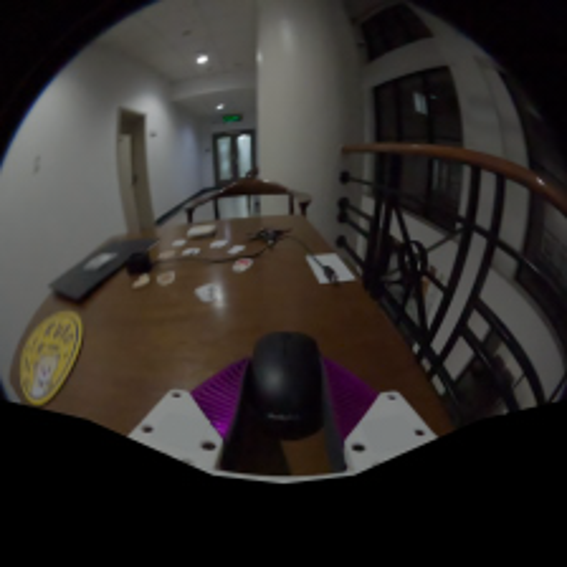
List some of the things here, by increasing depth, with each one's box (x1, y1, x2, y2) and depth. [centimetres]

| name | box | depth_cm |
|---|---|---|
| small white sticker | [195, 284, 220, 304] | 31.5 |
| black cable | [284, 235, 339, 286] | 35.2 |
| small white sticker | [157, 271, 175, 286] | 35.5 |
| black power adapter | [127, 251, 152, 276] | 36.5 |
| small white sticker | [233, 258, 253, 273] | 39.1 |
| white paper sheet | [306, 253, 354, 284] | 40.7 |
| wooden chair | [185, 170, 311, 223] | 122.3 |

